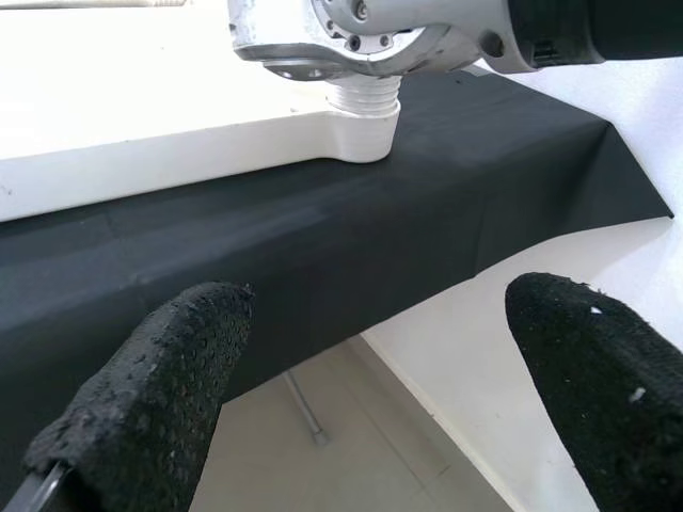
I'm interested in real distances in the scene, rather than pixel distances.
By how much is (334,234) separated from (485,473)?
2.265ft

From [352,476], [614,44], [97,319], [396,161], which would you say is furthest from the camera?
[352,476]

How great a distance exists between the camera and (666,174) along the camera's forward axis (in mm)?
382

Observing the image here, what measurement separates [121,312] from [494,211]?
0.26 m

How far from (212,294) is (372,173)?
0.702 ft

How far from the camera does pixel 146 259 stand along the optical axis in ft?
0.68

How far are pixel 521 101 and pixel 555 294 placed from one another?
401mm

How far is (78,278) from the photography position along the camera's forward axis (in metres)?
0.19

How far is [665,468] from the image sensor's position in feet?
0.19

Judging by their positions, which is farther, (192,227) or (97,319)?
(192,227)

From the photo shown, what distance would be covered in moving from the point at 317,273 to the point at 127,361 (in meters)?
0.18

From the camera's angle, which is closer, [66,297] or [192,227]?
[66,297]

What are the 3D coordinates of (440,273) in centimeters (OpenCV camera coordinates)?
(6.7, 1.3, 31.8)

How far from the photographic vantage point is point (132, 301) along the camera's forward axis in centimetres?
19.2

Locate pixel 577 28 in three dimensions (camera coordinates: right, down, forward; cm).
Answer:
(8.0, -7.9, 15.0)

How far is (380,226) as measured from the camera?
0.847ft

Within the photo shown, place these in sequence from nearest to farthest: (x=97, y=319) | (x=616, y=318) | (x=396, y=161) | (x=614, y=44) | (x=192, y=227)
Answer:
(x=616, y=318) → (x=614, y=44) → (x=97, y=319) → (x=192, y=227) → (x=396, y=161)

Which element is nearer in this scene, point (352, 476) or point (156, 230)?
point (156, 230)

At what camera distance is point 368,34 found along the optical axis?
0.623 feet

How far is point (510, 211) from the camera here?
1.133ft

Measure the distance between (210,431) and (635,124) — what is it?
448mm

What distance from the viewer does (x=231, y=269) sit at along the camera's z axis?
0.21 metres

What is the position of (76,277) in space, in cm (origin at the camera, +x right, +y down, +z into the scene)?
(-12.4, 1.0, 19.5)
